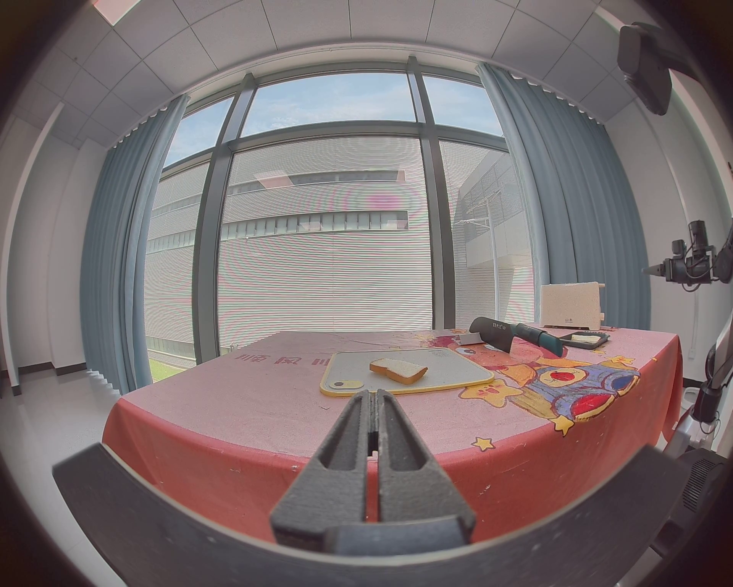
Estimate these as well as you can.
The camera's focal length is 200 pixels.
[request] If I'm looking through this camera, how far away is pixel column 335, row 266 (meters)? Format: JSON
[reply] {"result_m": 1.113}
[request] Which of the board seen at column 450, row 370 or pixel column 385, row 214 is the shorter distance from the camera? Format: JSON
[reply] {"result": "board seen at column 450, row 370"}
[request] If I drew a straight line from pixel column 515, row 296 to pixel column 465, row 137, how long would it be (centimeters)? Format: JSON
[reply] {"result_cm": 111.6}
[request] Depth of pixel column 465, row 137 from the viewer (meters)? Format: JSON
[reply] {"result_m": 1.076}
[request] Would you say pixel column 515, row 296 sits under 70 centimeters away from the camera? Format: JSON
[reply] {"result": false}
